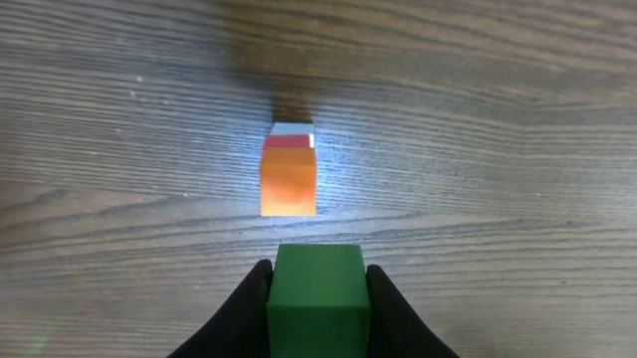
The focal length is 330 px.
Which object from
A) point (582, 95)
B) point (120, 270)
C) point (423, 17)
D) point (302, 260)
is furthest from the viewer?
point (120, 270)

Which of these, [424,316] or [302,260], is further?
[424,316]

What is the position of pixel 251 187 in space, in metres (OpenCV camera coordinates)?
(-0.046, 0.003, 0.231)

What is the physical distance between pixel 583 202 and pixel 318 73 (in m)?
0.226

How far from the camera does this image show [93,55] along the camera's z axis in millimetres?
193

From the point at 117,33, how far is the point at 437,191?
231 millimetres

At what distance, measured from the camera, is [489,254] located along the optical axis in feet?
0.862

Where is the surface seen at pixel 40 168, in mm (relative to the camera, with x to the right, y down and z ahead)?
(-186, -9, 218)

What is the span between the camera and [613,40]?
0.208 m

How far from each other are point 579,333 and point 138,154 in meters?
0.410

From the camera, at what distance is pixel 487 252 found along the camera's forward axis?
0.262m

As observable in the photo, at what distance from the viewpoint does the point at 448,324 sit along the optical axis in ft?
0.955

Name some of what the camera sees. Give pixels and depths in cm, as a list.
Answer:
- green cube (318,288): 8.5 cm
- pale cube (294,129): 19.8 cm
- orange cube (289,187): 15.3 cm

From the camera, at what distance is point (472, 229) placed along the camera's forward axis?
253 mm

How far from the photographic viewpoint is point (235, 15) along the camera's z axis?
0.618 feet

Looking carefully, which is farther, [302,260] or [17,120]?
[17,120]

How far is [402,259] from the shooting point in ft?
0.854

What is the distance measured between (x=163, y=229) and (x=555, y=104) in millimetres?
289
